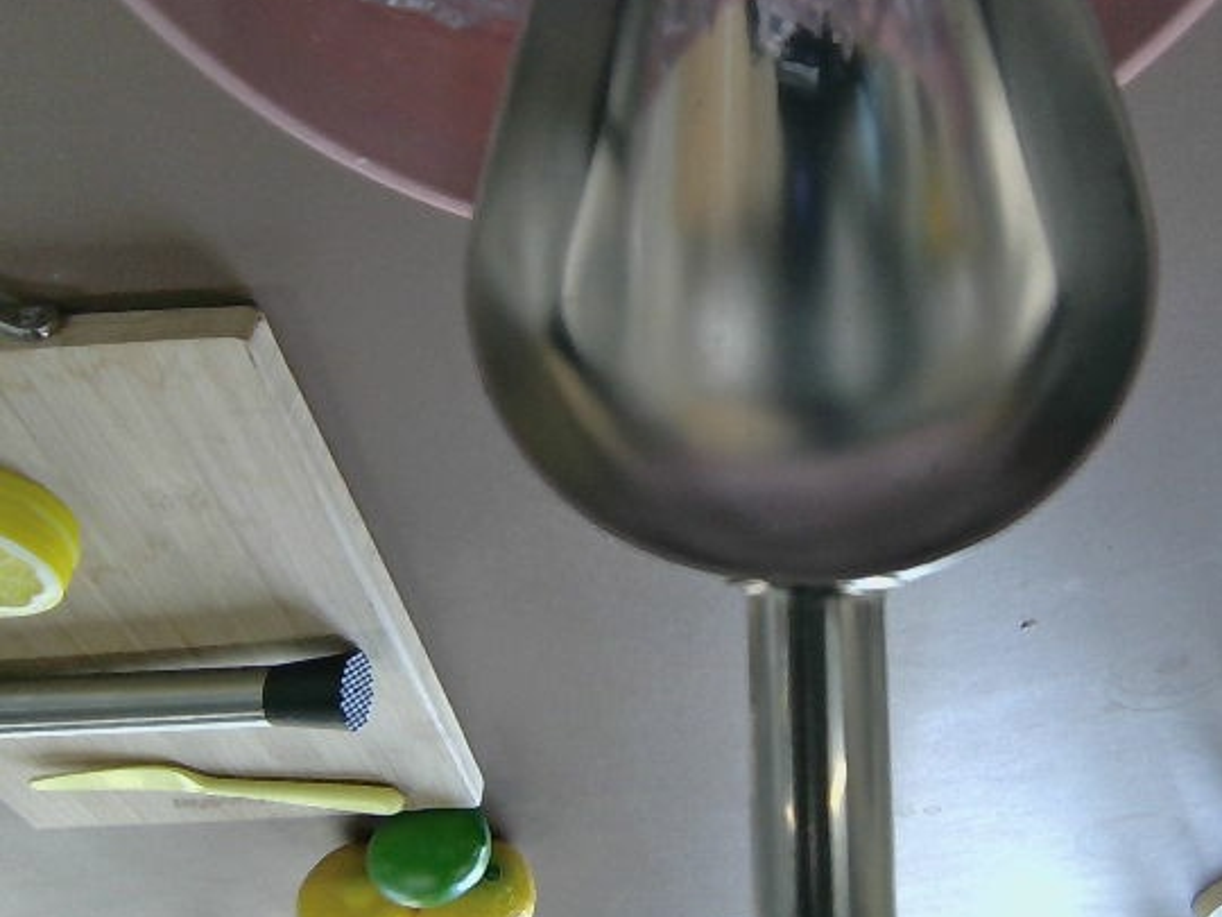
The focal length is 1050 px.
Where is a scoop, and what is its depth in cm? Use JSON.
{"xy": [811, 281], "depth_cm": 12.3}
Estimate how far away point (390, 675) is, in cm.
45.6
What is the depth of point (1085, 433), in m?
0.135
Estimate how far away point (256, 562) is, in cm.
39.6
